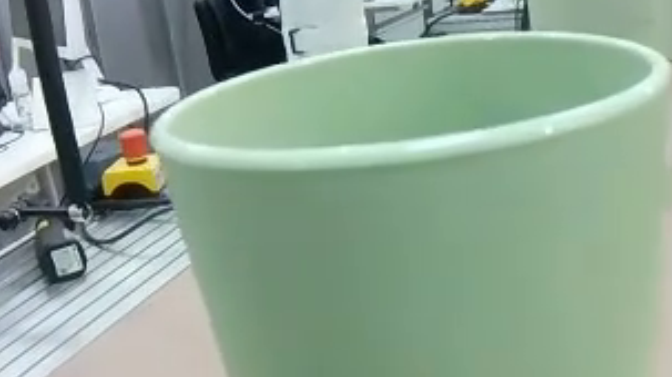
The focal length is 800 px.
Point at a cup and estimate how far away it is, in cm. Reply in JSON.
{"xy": [438, 349], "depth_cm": 11.0}
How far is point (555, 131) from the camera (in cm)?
10.2
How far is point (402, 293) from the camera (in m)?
0.107
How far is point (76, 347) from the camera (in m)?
0.714
